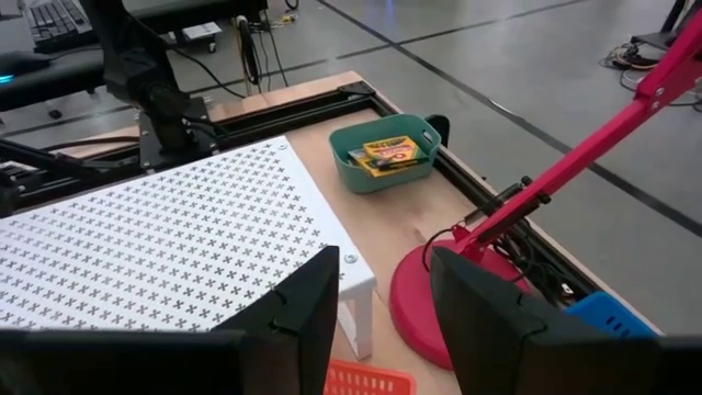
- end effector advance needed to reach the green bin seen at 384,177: 15.5 inches
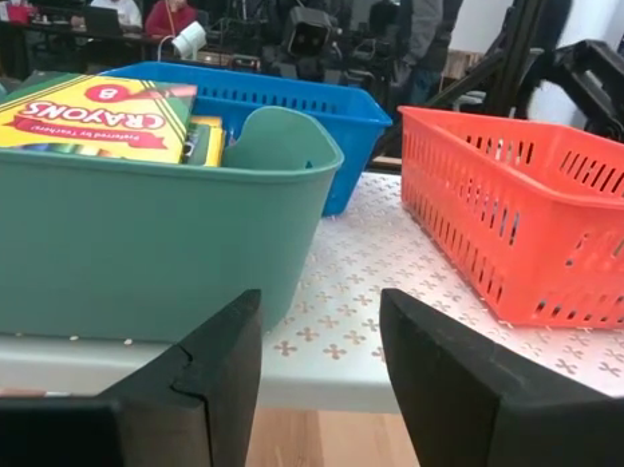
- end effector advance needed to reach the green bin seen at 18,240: 0.8 inches
